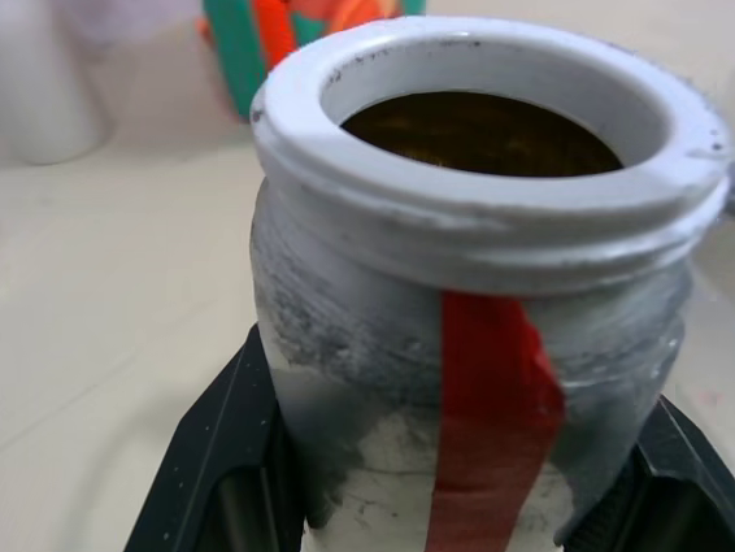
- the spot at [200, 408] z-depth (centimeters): 6.5
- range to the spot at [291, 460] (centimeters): 6.6
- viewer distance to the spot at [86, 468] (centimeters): 22.5
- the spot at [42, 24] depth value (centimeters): 34.7
